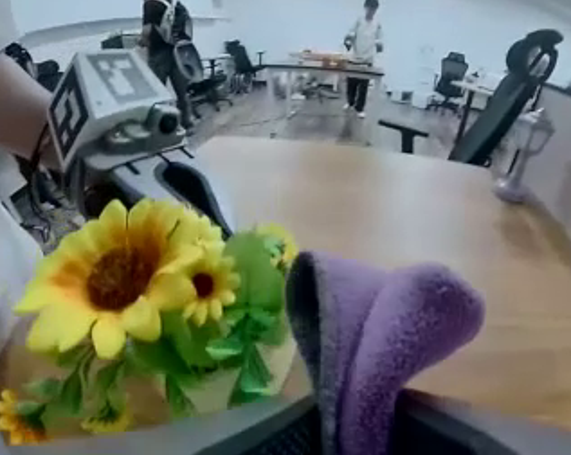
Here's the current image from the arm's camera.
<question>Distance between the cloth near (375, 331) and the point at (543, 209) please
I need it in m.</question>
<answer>0.59 m</answer>
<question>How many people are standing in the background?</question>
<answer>Two people are standing in the background.</answer>
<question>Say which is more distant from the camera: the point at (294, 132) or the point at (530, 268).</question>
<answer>The point at (294, 132)</answer>
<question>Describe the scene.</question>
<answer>A wooden table holds yellow artificial-looking flowers with green leaves, next to a purple cloth held at the bottom of the view. Another gripper-like device with a black-and-white marker is at the left. Behind the table is a bright room with office chairs, desks and people standing.</answer>
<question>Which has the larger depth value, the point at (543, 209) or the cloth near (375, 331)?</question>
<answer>The point at (543, 209)</answer>
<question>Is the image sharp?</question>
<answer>No, the image looks soft and somewhat blurry, especially in the background.</answer>
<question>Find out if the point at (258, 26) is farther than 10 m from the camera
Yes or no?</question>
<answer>No</answer>
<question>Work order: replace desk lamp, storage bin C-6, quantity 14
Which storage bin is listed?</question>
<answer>The storage bin listed is C-6.</answer>
